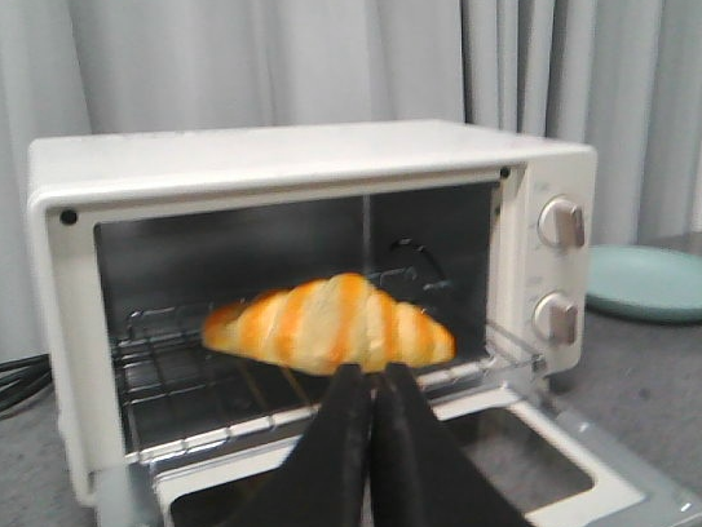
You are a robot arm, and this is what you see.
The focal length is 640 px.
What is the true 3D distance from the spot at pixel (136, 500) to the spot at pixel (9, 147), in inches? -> 13.7 inches
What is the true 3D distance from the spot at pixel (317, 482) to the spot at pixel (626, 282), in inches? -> 28.6 inches
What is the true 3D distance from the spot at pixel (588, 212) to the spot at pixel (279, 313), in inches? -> 9.0 inches
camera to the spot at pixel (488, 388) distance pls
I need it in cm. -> 44.9 centimeters
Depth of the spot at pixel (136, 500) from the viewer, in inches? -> 13.9 inches
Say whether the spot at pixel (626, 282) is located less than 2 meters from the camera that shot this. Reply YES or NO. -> YES
